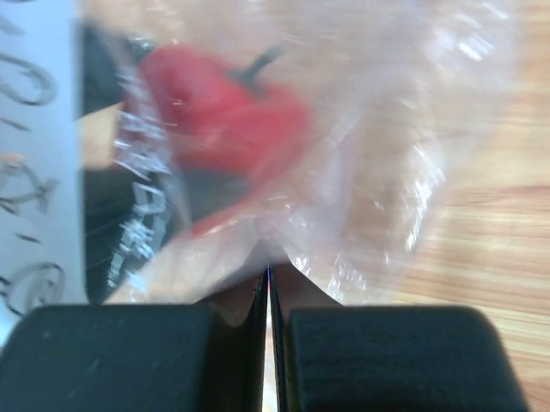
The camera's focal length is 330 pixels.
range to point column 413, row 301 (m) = 0.17
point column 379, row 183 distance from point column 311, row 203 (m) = 0.04
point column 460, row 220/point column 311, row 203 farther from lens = point column 311, row 203
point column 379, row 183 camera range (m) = 0.17
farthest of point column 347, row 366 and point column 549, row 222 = point column 549, row 222
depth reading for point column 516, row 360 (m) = 0.16
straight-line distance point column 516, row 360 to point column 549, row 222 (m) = 0.07
